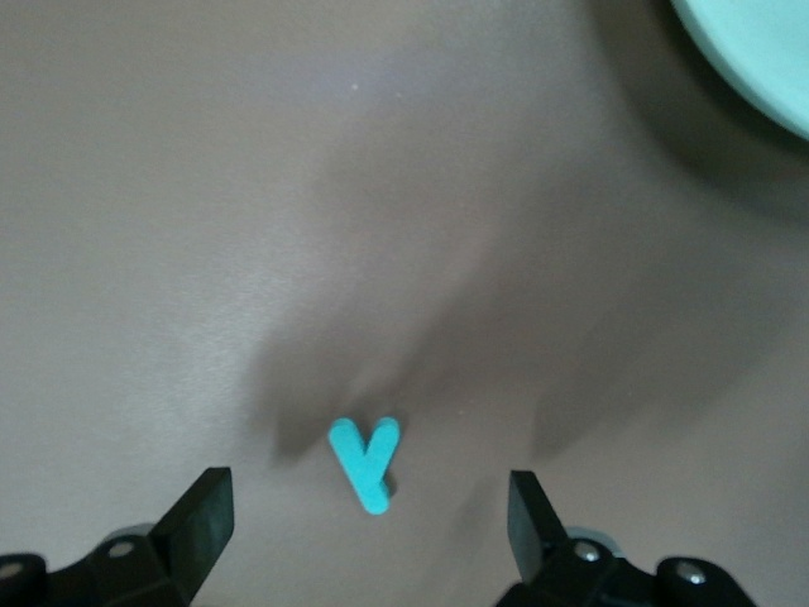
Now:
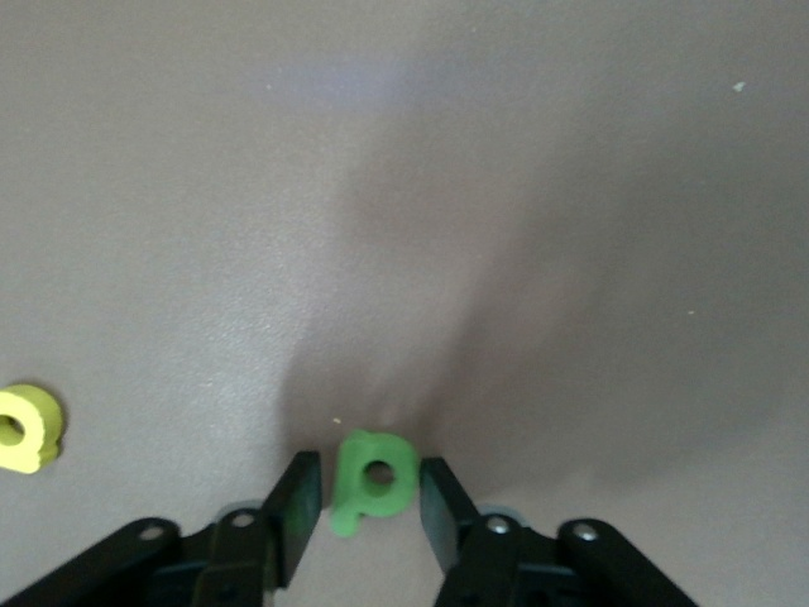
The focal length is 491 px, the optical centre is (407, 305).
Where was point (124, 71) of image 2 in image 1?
[337, 378]
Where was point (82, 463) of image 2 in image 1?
out of view
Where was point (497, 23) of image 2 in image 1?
[652, 389]
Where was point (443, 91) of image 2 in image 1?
[601, 433]
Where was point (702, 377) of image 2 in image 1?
out of view
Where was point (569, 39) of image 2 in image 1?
[704, 409]
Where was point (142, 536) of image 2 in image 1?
on the gripper
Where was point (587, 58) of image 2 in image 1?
[714, 424]
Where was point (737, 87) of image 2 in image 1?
out of view
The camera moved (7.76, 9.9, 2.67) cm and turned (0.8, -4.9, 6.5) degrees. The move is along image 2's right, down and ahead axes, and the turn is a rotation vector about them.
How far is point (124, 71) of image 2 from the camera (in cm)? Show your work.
Same point in image 1: (337, 378)
Lens distortion: small
Corrected for the turn = (337, 378) rotated by (-0.8, 4.9, -6.5) degrees = (388, 389)
Shift in y = 389 - 71 = 318 px
Pixels from centre = 389 - 305 = 84 px
Depth = (focal length · move down - pixels from centre · move ahead) / shift = (491 · 9.9 - 84 · 2.67) / 318 = (4860.9 - 224.28) / 318 = 4636.62 / 318 = 14.6 cm
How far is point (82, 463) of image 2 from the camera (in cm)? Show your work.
Same point in image 1: out of view, so can't triangulate
Depth ≈ 16.2 cm
